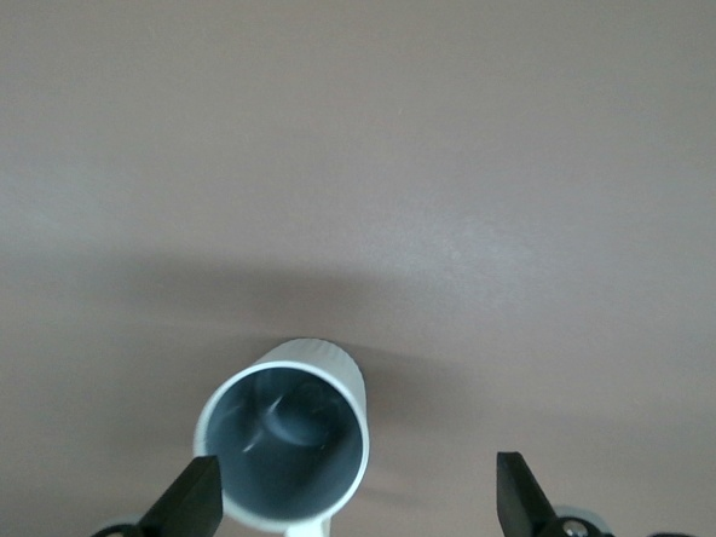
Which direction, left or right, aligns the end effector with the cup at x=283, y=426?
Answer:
Left.
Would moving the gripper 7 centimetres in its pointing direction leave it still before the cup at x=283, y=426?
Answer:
Yes.
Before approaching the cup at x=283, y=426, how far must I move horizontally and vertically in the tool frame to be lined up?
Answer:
Left: 5.4 centimetres; down: 3.7 centimetres.
